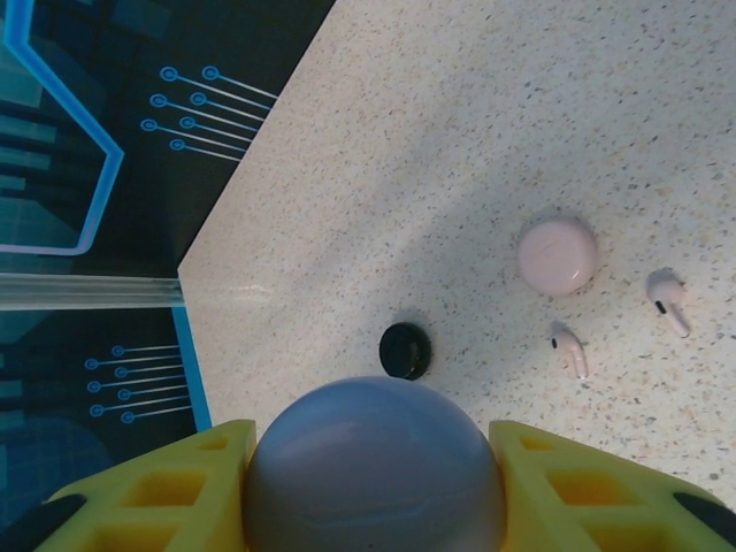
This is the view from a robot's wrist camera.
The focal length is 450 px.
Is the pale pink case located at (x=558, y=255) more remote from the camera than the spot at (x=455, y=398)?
Nope.

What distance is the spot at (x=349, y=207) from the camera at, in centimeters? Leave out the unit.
44.9

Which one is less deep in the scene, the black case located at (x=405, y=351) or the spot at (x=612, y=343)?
spot at (x=612, y=343)

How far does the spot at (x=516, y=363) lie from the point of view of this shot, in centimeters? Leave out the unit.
31.3

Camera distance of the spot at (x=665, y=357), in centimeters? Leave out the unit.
24.8

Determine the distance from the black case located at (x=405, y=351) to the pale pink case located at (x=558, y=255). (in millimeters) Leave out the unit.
145

